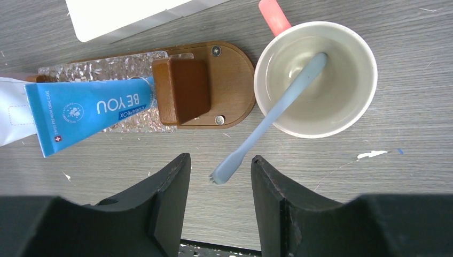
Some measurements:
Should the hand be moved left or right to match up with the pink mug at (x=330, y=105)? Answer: Right.
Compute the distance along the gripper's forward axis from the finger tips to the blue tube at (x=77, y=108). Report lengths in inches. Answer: Approximately 1.2 inches.
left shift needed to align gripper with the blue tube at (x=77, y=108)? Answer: Yes.
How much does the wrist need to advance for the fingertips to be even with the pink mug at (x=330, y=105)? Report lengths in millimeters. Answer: Approximately 68 millimeters.
